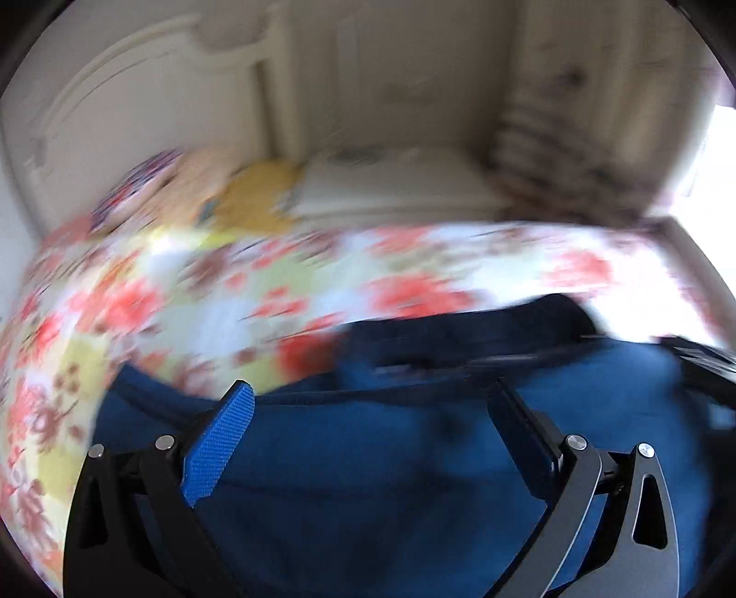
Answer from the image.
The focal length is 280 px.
Q1. For this image, determine the depth of pixel [255, 213].
A1. 64.4 cm.

Q2. What's the z-distance of pixel [411, 113] from the camera?
A2. 78.2 cm from the camera.

Q3. What's nearer the camera in this picture, pixel [186, 297] or pixel [206, 190]?
A3. pixel [186, 297]

